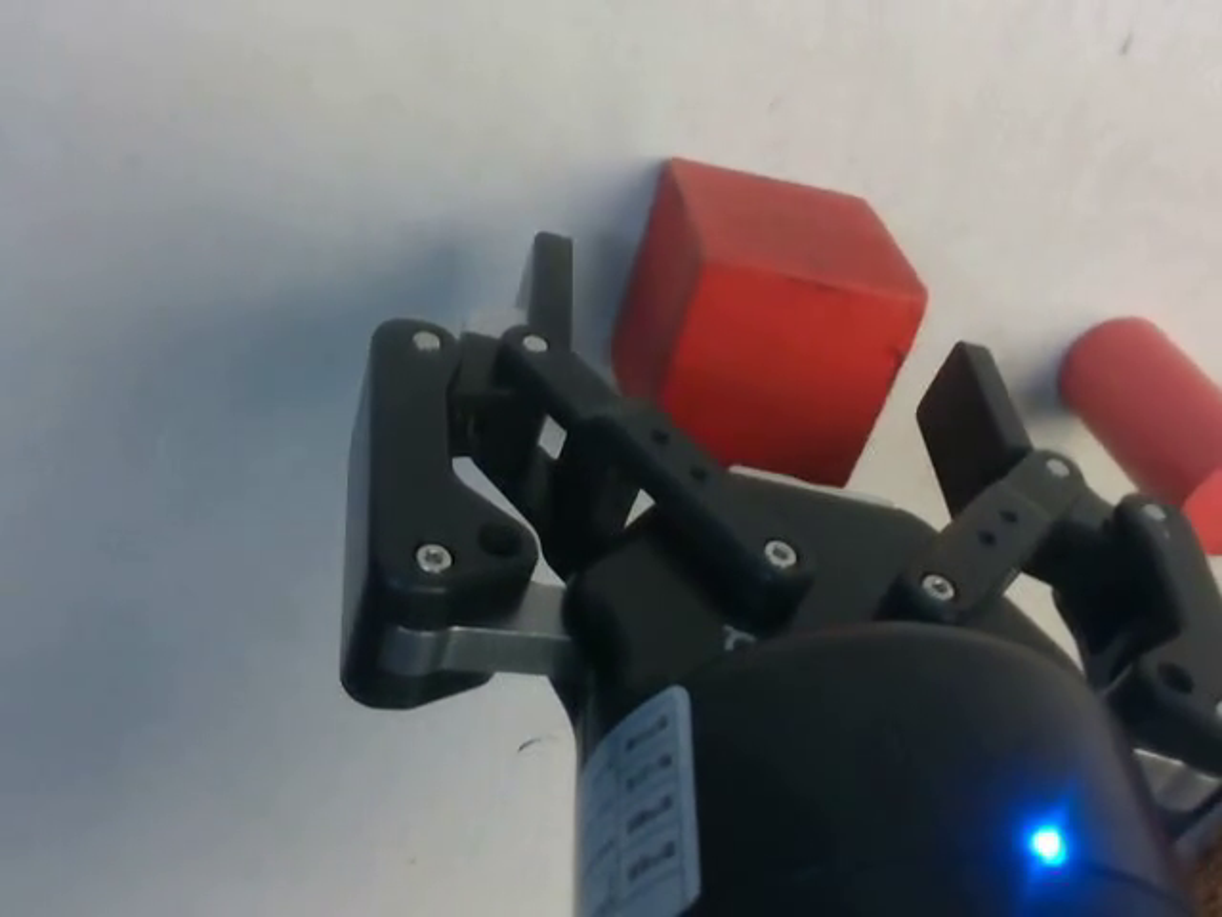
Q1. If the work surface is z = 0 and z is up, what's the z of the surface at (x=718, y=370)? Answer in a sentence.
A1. Its height is 5.3 cm.

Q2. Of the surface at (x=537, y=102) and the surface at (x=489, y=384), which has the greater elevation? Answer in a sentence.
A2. The surface at (x=489, y=384) is higher.

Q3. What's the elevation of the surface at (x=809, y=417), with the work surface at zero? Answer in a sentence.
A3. Its height is 5.4 cm.

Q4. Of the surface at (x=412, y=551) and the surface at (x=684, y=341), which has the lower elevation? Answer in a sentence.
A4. It's the surface at (x=684, y=341).

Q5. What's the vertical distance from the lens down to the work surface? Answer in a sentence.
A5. It's 24.8 cm up.

